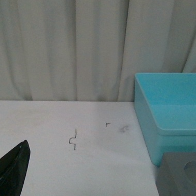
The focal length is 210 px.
For the jaws to reach the round-recess cube at (181,190), they need to travel 11.4 centimeters to the right, 17.6 centimeters down and 10.1 centimeters forward.
